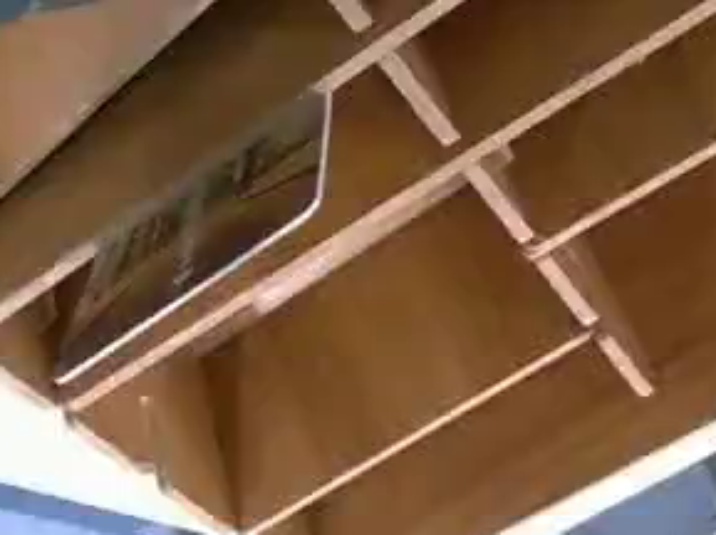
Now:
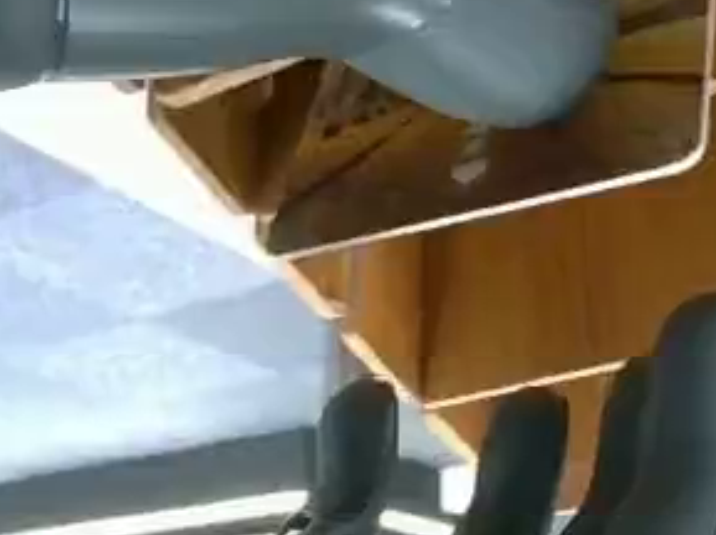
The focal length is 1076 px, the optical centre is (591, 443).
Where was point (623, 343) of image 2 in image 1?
[384, 436]
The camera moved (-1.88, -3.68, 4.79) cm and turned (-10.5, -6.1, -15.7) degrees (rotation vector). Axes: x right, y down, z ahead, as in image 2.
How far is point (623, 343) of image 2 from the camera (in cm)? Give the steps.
Same point in image 1: (384, 436)
Lens distortion: small
Without the rotation = (384, 436) rotated by (10.5, 6.1, 15.7) degrees = (533, 199)
Disparity in y = 199 - 343 = -144 px
Pixels from centre = 199 - 443 = -244 px
Depth = (focal length * move down - pixels from centre * move ahead) / disparity = (1076 * (-3.68) - (-244) * 4.79) / (-144) = (-3959.68 - (-1168.76)) / (-144) = -2790.92 / (-144) = 19.4 cm
